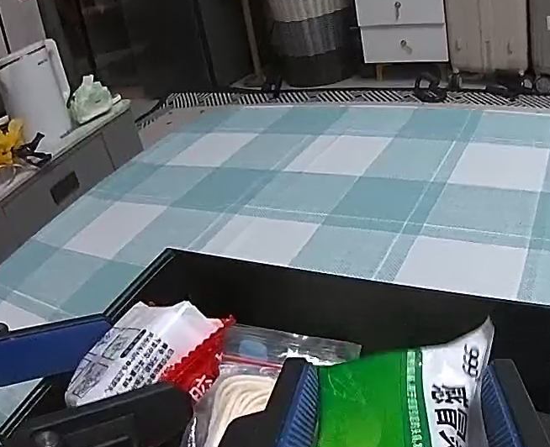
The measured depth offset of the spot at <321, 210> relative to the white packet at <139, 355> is twenty-three centimetres.
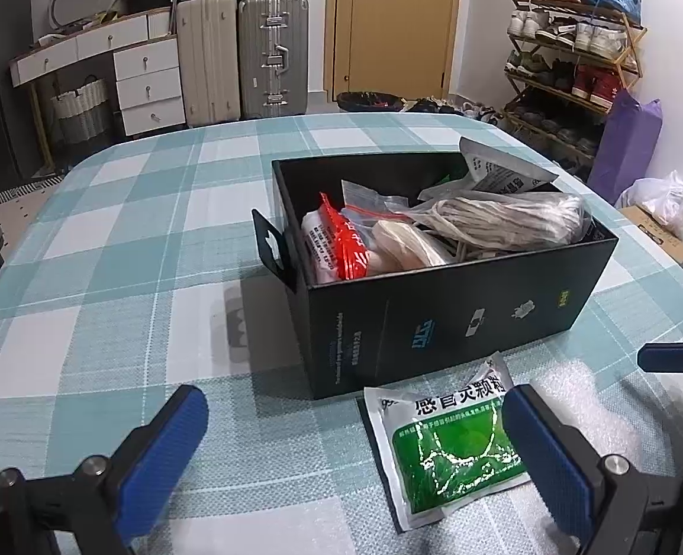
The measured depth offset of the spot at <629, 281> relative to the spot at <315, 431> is nine centimetres.
